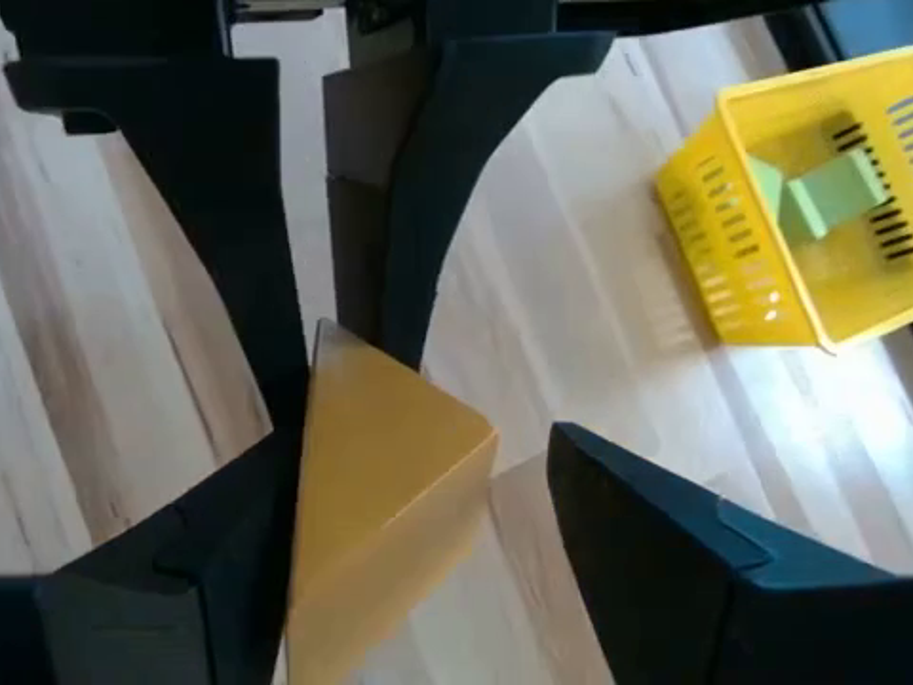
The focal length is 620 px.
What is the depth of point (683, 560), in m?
0.068
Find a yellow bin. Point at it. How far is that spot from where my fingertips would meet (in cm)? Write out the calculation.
Where the fingertips would meet: at (438, 450), depth ≈ 10.9 cm
Yellow bin: at (828, 292), depth ≈ 31.0 cm
Ahead = object depth - fingertip depth = 31.0 - 10.9 = 20.1 cm
Right of the fingertips ≈ 21.6 cm
Down from the fingertips ≈ -4.5 cm
Total distance = √(ahead² + right² + down²) = √(20.1² + 21.6² + (-4.5)²) = 29.8 cm
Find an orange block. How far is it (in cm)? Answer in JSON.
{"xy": [400, 446], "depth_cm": 9.0}
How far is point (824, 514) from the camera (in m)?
0.295
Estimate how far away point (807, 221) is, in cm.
28.6
